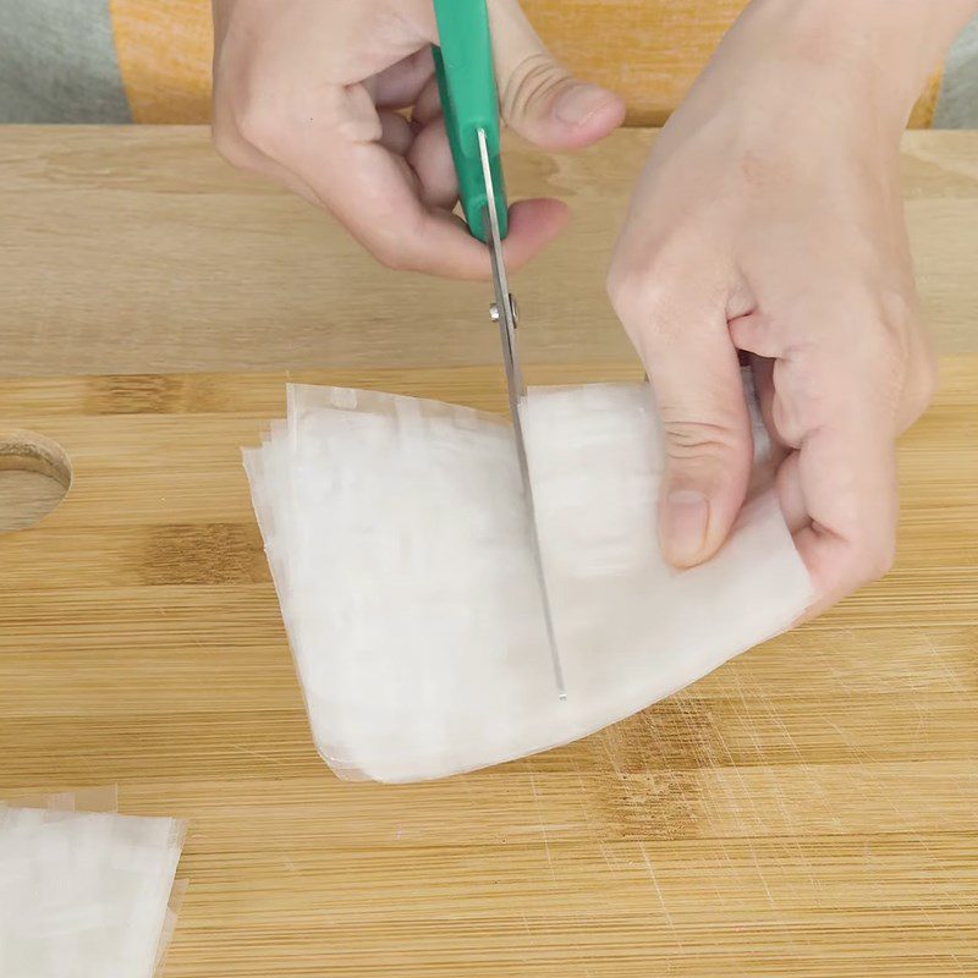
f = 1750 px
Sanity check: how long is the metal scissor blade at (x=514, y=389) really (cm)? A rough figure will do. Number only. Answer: 13
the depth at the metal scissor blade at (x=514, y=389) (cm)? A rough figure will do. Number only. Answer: 40
